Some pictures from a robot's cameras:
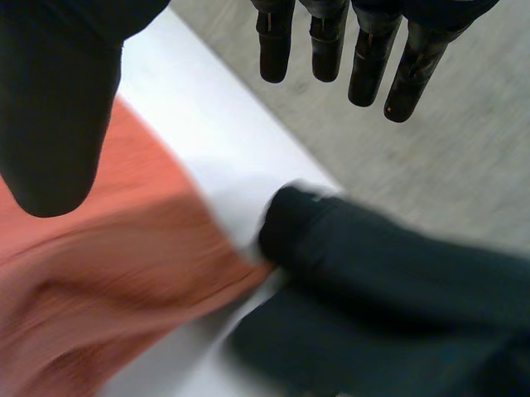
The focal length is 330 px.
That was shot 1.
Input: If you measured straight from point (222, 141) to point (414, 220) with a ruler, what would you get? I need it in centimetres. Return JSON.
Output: {"estimate_cm": 37.2}
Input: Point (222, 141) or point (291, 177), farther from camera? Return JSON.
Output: {"estimate": "point (291, 177)"}
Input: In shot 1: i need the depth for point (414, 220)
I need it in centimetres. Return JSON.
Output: {"estimate_cm": 57.2}
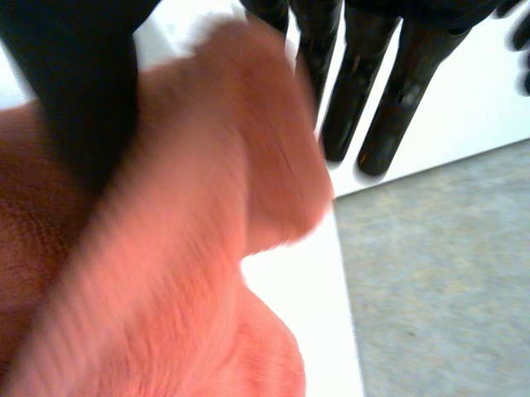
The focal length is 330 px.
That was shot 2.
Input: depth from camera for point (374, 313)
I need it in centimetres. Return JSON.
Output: {"estimate_cm": 62.6}
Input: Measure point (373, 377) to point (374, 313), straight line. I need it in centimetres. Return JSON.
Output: {"estimate_cm": 11.4}
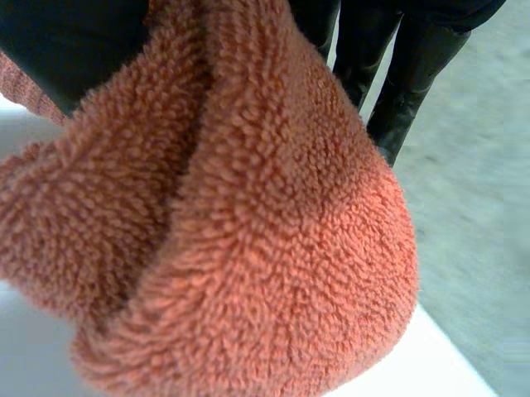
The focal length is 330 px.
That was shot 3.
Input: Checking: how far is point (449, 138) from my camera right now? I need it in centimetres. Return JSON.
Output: {"estimate_cm": 50.4}
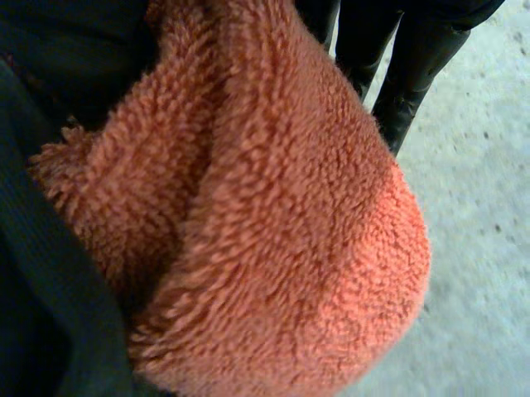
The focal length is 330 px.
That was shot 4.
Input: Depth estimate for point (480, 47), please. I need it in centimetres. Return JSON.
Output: {"estimate_cm": 49.0}
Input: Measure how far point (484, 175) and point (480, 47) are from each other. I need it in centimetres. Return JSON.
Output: {"estimate_cm": 20.1}
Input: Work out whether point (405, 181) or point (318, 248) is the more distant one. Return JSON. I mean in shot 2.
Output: {"estimate": "point (405, 181)"}
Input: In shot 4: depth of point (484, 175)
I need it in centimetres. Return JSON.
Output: {"estimate_cm": 45.2}
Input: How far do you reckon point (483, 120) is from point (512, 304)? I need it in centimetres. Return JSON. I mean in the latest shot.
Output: {"estimate_cm": 25.3}
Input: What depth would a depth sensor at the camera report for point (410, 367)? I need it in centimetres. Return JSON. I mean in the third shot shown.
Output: {"estimate_cm": 31.6}
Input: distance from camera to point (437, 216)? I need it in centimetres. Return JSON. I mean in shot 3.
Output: {"estimate_cm": 51.1}
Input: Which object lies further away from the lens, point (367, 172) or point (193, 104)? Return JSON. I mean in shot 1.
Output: {"estimate": "point (367, 172)"}
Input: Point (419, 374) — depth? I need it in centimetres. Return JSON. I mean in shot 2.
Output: {"estimate_cm": 52.9}
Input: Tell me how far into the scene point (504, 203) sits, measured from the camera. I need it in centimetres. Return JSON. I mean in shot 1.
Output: {"estimate_cm": 50.8}
